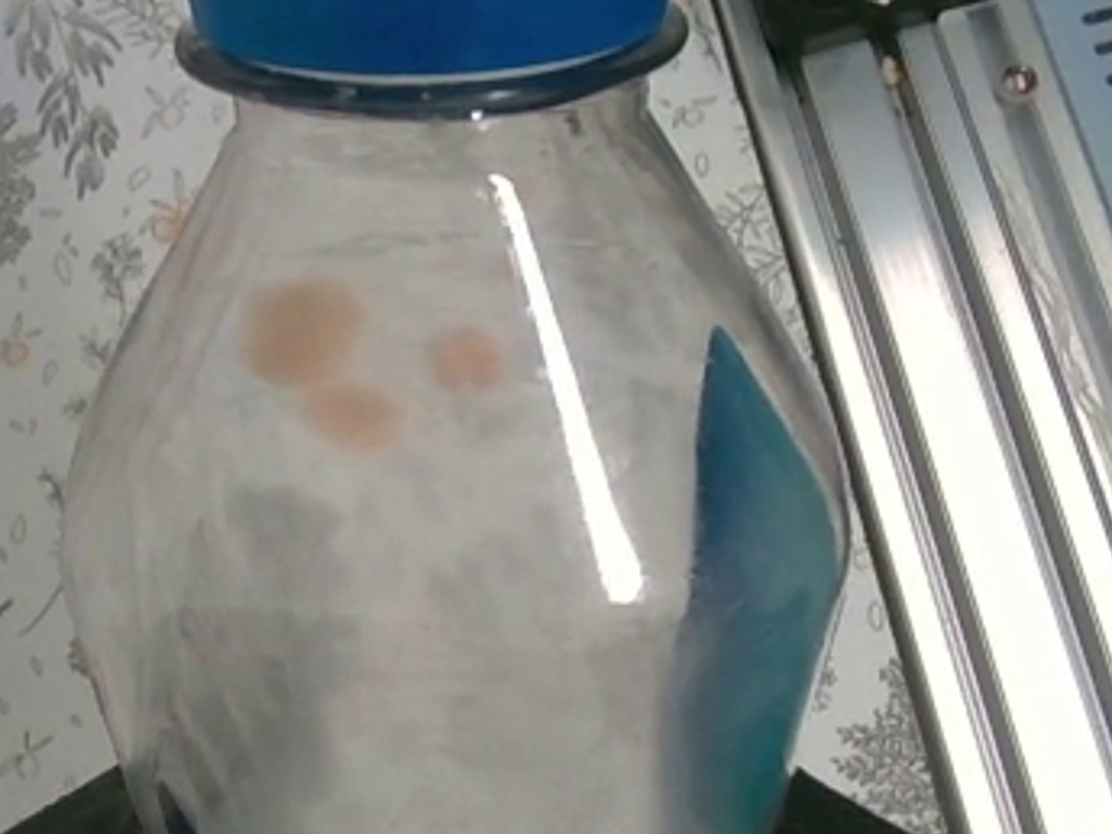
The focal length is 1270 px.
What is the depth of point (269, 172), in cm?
7.5
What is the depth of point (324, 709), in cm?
7.6
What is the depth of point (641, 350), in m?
0.08
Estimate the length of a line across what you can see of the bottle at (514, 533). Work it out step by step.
Actual span ≈ 5.2 cm
Edges: (66, 533), (845, 533)
Apparent span = 845 − 66 = 779 px
